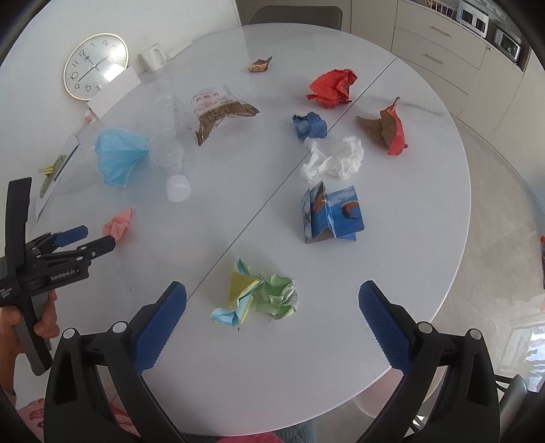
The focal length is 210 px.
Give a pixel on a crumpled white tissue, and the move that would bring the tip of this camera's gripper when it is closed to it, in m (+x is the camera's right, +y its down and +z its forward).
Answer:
(332, 158), offset (0.066, -0.111, 0.091)

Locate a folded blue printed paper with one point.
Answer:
[332, 212]

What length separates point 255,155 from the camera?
0.269 m

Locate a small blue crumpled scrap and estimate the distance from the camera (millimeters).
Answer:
[308,125], 237 millimeters

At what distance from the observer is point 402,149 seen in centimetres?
22.3

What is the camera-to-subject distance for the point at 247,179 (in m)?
0.255

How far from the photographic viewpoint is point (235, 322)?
0.595ft

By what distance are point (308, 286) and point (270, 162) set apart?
0.158m

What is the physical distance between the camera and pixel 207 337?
0.189 m

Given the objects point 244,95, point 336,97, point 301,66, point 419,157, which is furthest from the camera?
point 301,66

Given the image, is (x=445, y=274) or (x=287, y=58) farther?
(x=287, y=58)

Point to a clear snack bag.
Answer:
(218, 112)

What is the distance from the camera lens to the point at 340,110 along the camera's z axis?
28.8 cm

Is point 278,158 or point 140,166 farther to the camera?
point 140,166

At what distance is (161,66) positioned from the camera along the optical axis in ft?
1.687

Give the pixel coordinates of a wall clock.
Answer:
[96, 65]

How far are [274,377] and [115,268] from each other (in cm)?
25.0

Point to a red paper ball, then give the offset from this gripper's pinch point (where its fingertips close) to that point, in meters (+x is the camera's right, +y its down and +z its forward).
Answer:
[332, 89], offset (0.090, -0.242, 0.132)

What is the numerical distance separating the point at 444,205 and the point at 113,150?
0.472 metres

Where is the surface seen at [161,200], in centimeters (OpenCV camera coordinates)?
(-15.3, -3.4, 26.3)

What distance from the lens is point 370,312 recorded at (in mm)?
89

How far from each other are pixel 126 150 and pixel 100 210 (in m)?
0.122

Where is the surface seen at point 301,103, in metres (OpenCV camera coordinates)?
(0.049, -0.200, 0.304)
